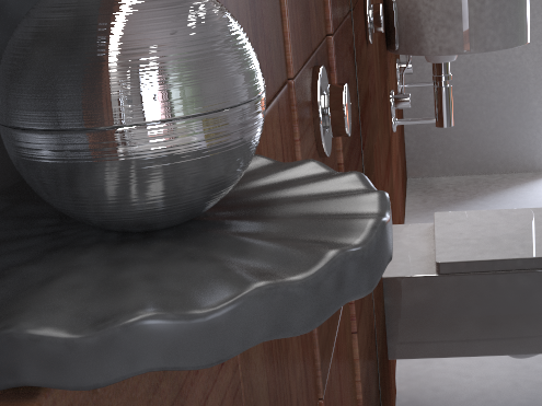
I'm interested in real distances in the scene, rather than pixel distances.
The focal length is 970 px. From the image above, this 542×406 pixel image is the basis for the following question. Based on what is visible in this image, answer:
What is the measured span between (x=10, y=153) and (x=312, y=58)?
26.3 inches

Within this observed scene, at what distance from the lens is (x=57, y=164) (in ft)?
1.14

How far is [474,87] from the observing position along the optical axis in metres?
1.45

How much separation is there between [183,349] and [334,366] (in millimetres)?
770

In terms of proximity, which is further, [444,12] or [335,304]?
[444,12]

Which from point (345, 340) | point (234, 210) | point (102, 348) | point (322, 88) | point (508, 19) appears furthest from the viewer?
point (508, 19)

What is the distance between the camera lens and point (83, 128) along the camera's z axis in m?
0.34

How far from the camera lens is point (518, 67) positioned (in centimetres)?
143

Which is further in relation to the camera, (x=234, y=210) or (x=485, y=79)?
(x=485, y=79)

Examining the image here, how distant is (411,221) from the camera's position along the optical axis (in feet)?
5.00

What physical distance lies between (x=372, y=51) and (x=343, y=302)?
3.78ft

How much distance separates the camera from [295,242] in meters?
0.35

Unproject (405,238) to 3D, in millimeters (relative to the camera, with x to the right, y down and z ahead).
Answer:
(214, 56, 1532)

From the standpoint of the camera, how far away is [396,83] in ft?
4.80

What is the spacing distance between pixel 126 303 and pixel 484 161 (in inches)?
48.4

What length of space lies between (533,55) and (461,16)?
0.12 metres

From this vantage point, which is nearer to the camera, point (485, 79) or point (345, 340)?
point (345, 340)

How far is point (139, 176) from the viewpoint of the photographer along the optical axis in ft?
1.13

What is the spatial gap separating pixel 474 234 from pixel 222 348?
1249 mm

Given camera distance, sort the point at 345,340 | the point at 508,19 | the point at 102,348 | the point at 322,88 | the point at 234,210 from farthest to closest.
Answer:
the point at 508,19, the point at 345,340, the point at 322,88, the point at 234,210, the point at 102,348

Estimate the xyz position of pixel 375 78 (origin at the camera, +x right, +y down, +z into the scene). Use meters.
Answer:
(0.16, -0.19, 1.47)

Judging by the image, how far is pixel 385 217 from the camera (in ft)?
1.24

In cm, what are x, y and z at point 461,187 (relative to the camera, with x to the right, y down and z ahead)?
(30, -2, 149)
